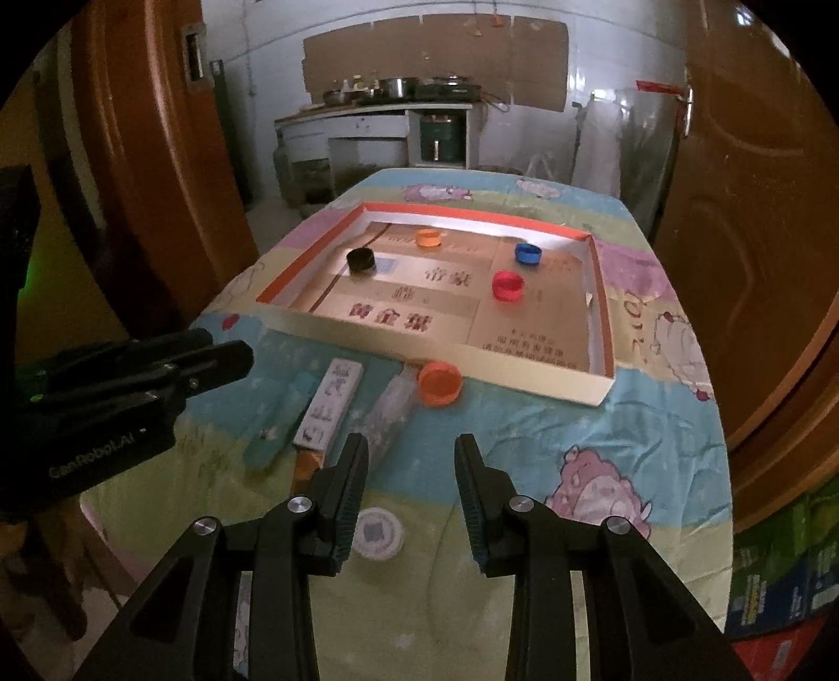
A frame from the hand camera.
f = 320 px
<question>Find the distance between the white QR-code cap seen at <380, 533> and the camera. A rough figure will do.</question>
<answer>About 155 millimetres.</answer>
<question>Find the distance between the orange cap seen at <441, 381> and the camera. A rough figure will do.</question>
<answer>About 224 millimetres.</answer>
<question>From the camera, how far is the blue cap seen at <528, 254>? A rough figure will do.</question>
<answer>About 318 millimetres.</answer>
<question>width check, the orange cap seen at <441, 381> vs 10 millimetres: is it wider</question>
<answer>Yes.</answer>
